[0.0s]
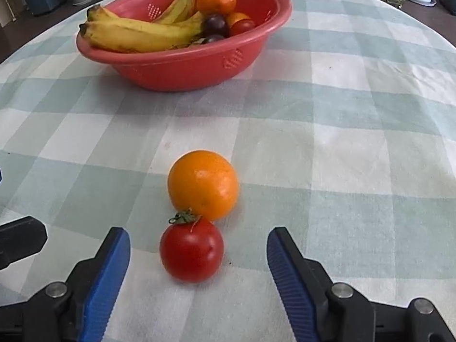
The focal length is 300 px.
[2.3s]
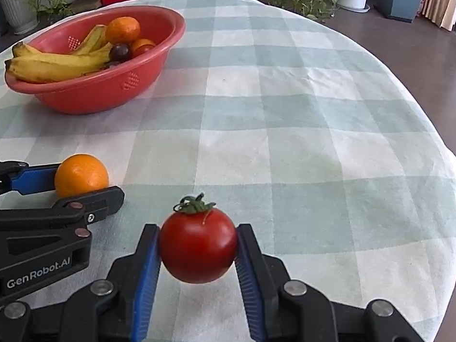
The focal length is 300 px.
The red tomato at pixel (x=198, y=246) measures 1.2 inches across.
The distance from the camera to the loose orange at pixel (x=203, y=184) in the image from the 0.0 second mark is 5.8 inches.
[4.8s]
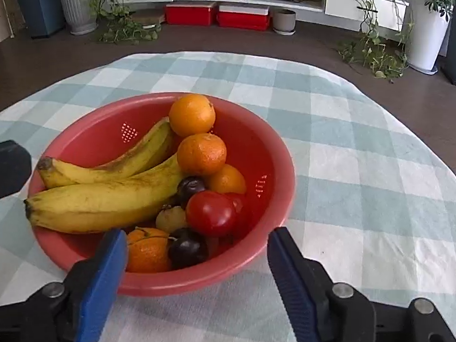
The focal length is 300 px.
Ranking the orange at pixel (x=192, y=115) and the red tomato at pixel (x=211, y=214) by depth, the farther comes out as the orange.
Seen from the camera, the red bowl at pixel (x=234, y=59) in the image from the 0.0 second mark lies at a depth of 8.3 inches.
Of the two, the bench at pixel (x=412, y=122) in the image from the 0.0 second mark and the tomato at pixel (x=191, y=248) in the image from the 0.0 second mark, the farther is the bench.
